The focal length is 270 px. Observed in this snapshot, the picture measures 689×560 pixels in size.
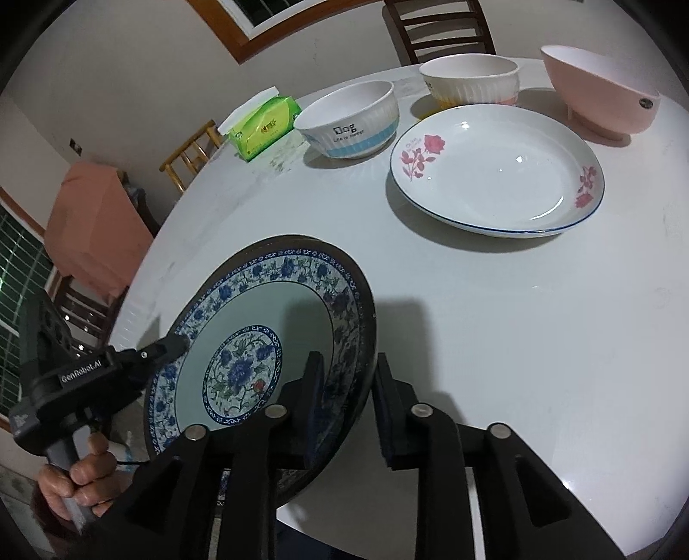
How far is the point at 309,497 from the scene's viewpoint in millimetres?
124

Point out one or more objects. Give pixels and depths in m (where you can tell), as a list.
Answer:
- worktop (538,345): 0.113 m
- ribbed bowl (470,80)
- flowered plate (495,172): 0.177 m
- blue-patterned plate (259,328): 0.182 m
- lettered bowl (349,121): 0.200 m
- pink bowl (603,86)

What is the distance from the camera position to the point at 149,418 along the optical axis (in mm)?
154

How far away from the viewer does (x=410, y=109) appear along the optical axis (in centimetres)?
28.1

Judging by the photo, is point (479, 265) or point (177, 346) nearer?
point (479, 265)

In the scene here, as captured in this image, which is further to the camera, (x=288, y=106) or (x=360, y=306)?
(x=288, y=106)

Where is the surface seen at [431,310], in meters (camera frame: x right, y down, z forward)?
(0.052, 0.011, 0.152)

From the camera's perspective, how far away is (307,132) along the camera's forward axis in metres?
0.221

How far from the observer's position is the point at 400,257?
0.588 ft

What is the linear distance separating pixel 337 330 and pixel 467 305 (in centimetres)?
7.6

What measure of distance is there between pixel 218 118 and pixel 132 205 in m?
1.074

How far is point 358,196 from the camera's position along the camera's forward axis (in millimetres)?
230

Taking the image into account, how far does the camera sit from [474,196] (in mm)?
176

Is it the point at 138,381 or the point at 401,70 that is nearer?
the point at 138,381

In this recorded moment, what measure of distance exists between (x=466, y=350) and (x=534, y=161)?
173 millimetres

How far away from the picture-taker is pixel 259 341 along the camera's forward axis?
17.7 cm

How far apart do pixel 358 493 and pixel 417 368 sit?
8.1 centimetres

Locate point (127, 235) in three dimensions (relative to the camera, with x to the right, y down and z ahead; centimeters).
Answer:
(-166.8, -43.9, 150.5)
